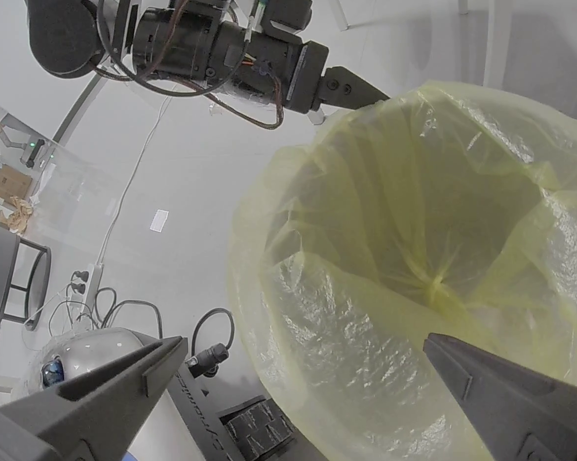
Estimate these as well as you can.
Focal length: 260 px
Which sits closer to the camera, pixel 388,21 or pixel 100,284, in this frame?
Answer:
Pixel 388,21
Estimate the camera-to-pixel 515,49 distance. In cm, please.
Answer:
33.1 cm
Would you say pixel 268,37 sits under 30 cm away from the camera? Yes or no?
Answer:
Yes
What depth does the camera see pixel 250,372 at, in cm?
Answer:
39.8 cm
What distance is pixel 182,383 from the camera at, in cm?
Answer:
22.7 cm
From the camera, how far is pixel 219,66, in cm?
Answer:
16.6 cm
